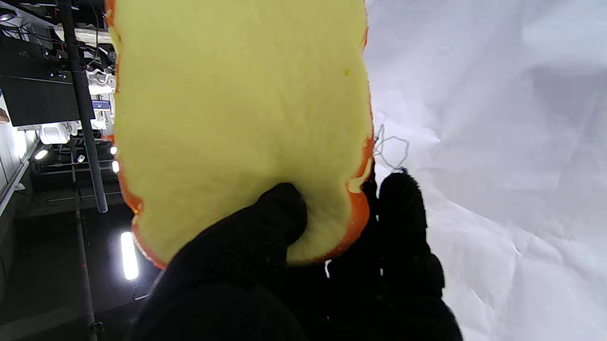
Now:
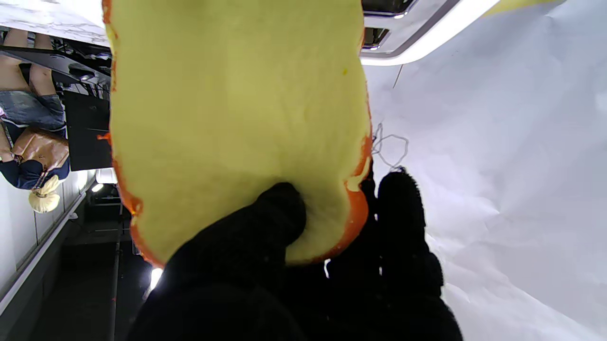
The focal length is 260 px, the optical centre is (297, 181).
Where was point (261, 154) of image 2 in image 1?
moved
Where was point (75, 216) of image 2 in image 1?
[21, 187]
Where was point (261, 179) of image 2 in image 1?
moved
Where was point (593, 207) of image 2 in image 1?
[512, 127]
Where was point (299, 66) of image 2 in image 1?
moved
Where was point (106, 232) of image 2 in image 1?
[62, 201]
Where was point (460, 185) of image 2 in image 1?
[409, 118]
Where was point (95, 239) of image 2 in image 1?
[50, 209]
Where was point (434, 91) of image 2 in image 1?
[387, 26]
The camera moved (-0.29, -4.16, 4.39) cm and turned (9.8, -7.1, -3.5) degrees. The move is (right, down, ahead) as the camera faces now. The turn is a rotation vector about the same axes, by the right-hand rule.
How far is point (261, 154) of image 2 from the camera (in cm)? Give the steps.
Same point in image 1: it moved, so can't triangulate
Depth by eye ≈ 10.6 cm
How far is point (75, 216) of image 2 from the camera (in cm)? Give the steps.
Same point in image 1: (21, 187)
Lens distortion: too large to triangulate
Depth by eye ≈ 518.4 cm
